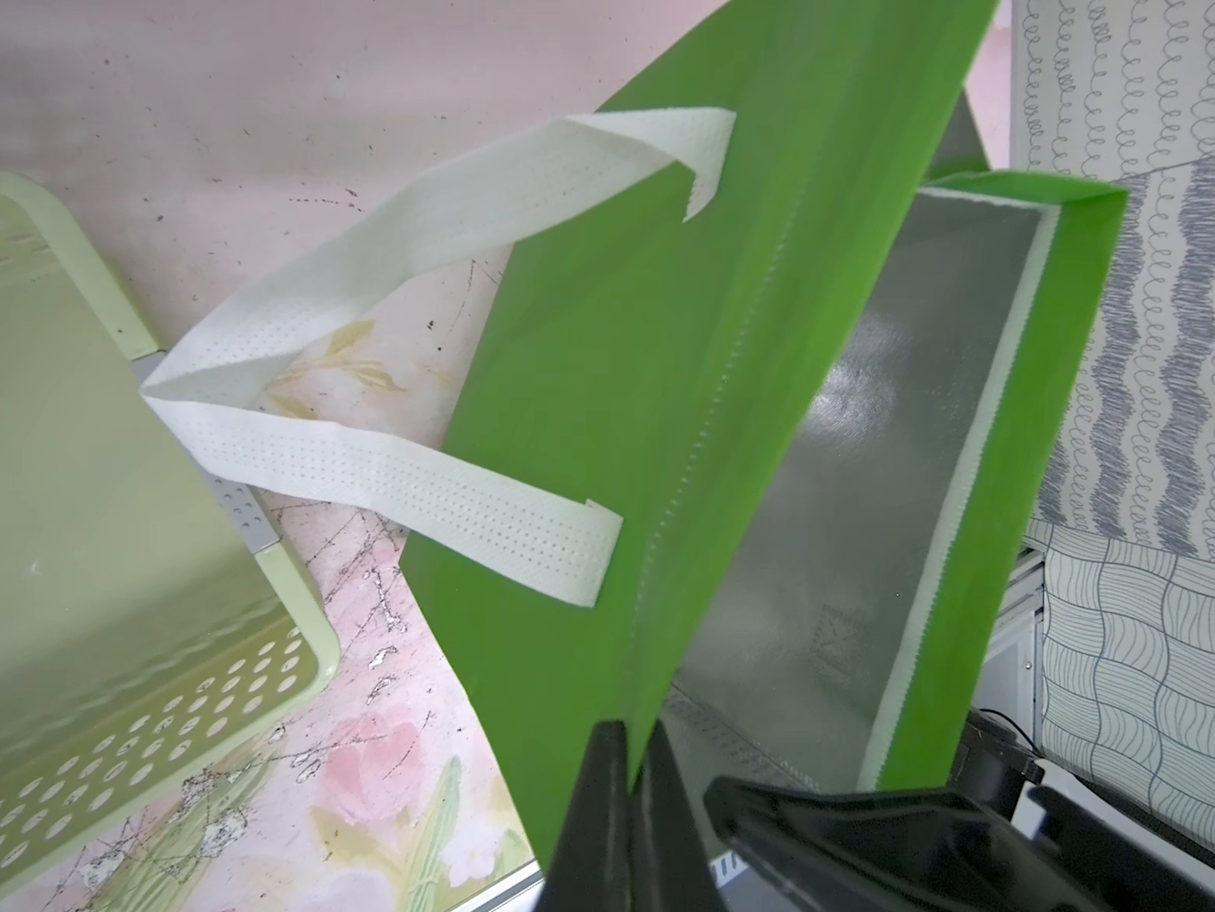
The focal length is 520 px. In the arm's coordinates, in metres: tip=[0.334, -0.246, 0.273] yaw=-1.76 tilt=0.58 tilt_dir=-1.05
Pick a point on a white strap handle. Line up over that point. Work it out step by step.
White strap handle: at (487, 520)
Going straight down, the gripper lands at: (575, 683)
Error right in the image: about -0.014 m
Error up in the image: about 0.031 m
Image right, in the arm's axes = (cos(yaw), sin(yaw)) = (cos(-1.76), sin(-1.76)) = (-0.188, -0.982)
Image up, in the arm's axes = (-sin(yaw), cos(yaw)) = (0.982, -0.188)
Move = error right * image right + error up * image up = -0.014 * (-0.188, -0.982) + 0.031 * (0.982, -0.188) = (0.033, 0.008) m
New position = tip + move = (0.334, -0.246) + (0.033, 0.008) = (0.367, -0.238) m
Distance to move = sqrt(0.033^2 + 0.008^2) = 0.034 m
Lined up before the move (within 0.02 m)? 0.034 >= 0.02, so no
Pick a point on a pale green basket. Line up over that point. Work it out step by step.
Pale green basket: at (108, 627)
Going straight down, the gripper lands at: (575, 683)
Error right in the image: about -0.162 m
Error up in the image: about -0.048 m, after correcting for the viewing angle (in raw pixels, the point is above the landing spot)
Image right, in the arm's axes = (cos(yaw), sin(yaw)) = (cos(-1.76), sin(-1.76)) = (-0.188, -0.982)
Image up, in the arm's axes = (-sin(yaw), cos(yaw)) = (0.982, -0.188)
Move = error right * image right + error up * image up = -0.162 * (-0.188, -0.982) + (-0.048) * (0.982, -0.188) = (-0.017, 0.168) m
New position = tip + move = (0.334, -0.246) + (-0.017, 0.168) = (0.317, -0.078) m
Distance to move = sqrt((-0.017)^2 + 0.168^2) = 0.169 m
Lined up before the move (within 0.02 m)? 0.169 >= 0.02, so no
